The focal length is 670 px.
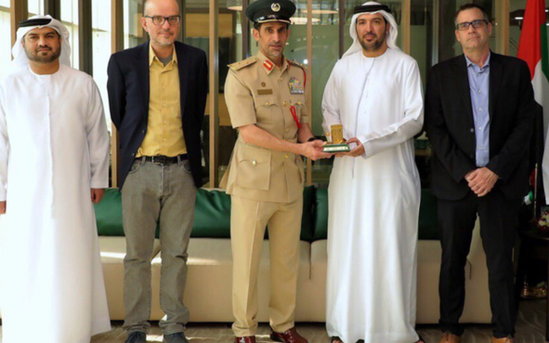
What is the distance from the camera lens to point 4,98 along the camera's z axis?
3798 mm

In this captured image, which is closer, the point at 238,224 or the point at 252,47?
the point at 238,224

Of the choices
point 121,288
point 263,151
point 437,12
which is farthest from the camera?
point 437,12

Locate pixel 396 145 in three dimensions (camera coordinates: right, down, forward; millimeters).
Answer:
(699, -149, 3828)

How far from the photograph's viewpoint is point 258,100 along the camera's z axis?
3.78 m

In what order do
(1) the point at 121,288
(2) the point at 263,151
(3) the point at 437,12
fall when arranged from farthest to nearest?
1. (3) the point at 437,12
2. (1) the point at 121,288
3. (2) the point at 263,151

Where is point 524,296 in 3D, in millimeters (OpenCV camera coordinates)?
(1870, 940, 4966)

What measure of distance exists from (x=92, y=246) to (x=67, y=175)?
1.51 ft

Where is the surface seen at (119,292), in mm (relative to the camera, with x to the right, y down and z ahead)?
(-991, 773, 4462)

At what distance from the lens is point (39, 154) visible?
377 cm

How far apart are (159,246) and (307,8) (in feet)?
7.90

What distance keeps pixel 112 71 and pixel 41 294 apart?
4.22ft

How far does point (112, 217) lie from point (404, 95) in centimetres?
240

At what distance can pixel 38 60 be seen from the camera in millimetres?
3794

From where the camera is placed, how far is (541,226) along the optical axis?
4218 millimetres

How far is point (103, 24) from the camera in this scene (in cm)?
595

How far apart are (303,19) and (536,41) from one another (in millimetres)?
1971

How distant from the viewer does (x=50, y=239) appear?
3.81 metres

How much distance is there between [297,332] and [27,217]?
68.8 inches

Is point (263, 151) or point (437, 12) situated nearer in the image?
point (263, 151)

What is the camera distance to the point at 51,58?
150 inches

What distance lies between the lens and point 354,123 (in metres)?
3.92

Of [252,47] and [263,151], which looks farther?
[252,47]
